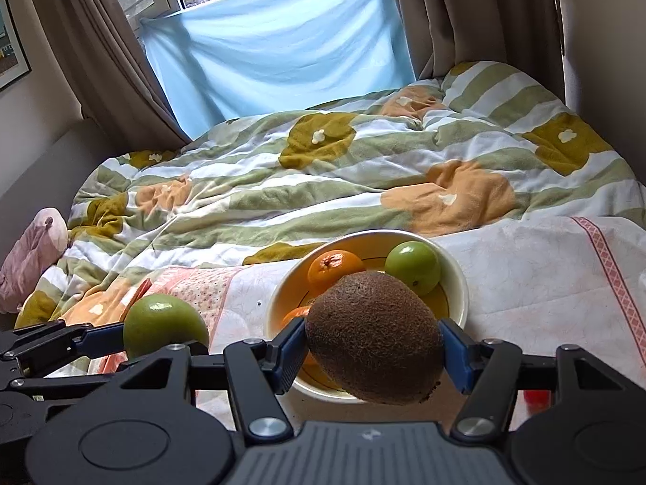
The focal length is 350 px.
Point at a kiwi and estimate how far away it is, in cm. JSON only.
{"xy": [374, 335], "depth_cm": 11.6}
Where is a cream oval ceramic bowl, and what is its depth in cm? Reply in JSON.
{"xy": [450, 299], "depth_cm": 33.5}
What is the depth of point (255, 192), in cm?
92.0
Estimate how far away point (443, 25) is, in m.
1.027
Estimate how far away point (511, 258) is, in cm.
36.8
